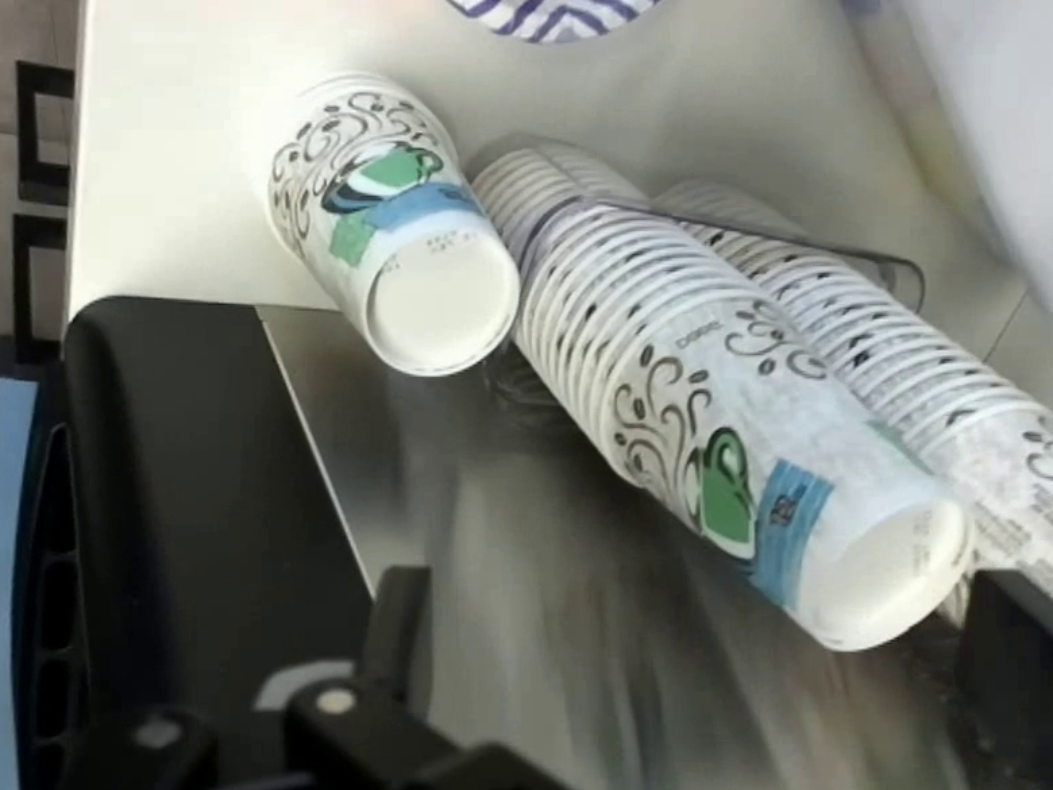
**The coffee cups: how wide?**
about 68 mm

